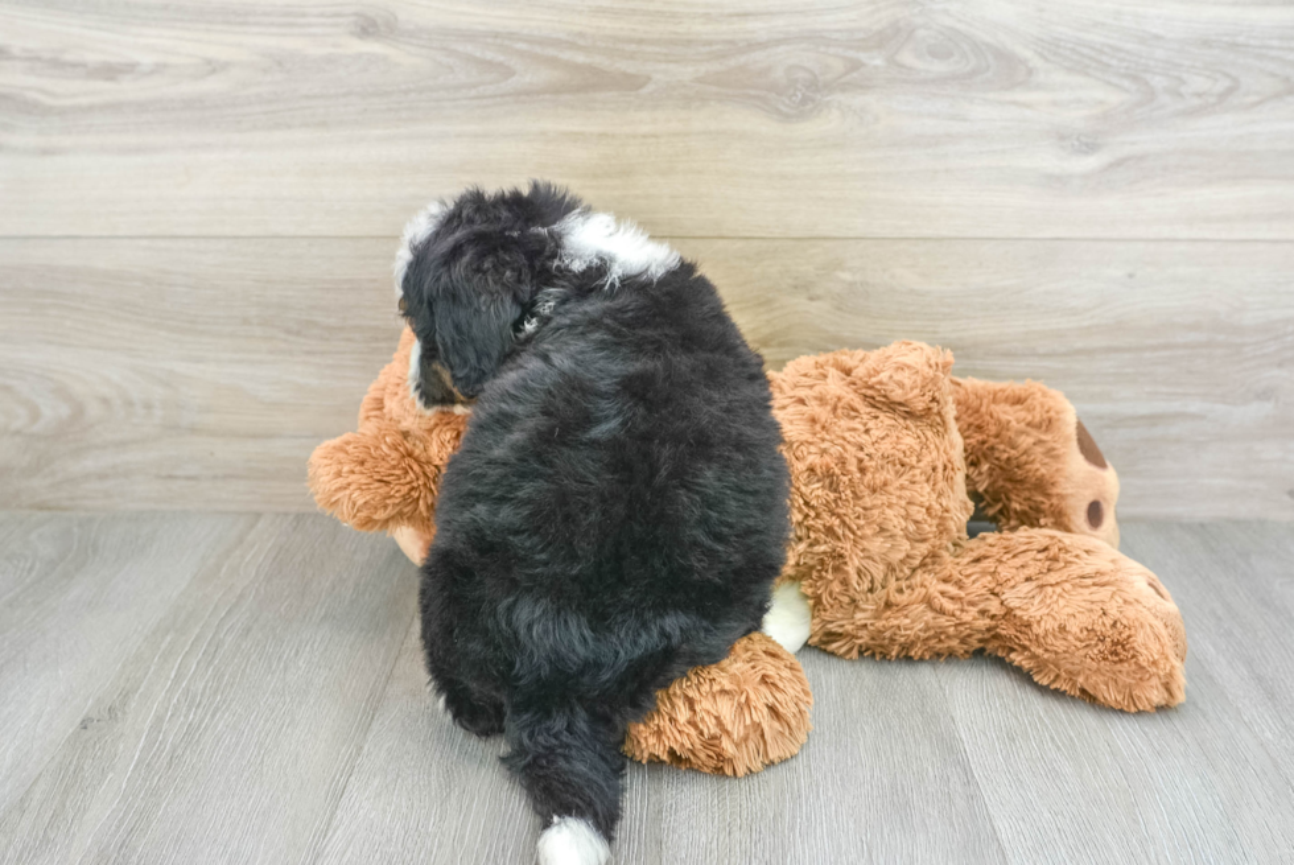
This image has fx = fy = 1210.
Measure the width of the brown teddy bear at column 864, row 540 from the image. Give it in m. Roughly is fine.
0.22
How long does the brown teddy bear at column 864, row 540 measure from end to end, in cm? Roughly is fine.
45
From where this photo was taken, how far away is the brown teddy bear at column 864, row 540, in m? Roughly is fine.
0.64
